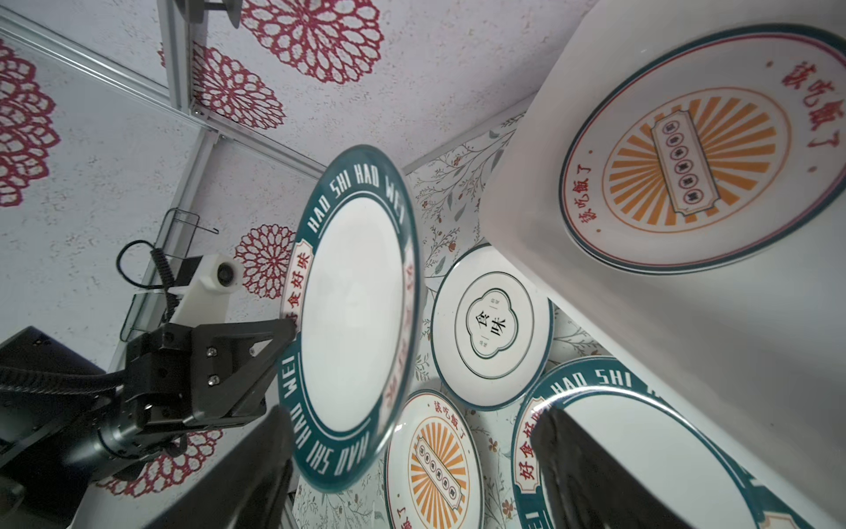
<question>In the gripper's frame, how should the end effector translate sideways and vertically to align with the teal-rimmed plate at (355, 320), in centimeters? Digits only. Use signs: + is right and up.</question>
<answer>(-4.5, -3.6)</answer>
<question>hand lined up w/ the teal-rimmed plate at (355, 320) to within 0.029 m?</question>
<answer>Nope</answer>
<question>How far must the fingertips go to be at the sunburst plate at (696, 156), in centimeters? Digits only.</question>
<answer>28.2</answer>
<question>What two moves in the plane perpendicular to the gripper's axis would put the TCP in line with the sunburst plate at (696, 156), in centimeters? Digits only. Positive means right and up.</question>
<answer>(21.3, 5.2)</answer>
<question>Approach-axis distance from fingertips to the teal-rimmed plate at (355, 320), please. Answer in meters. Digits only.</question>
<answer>0.099</answer>
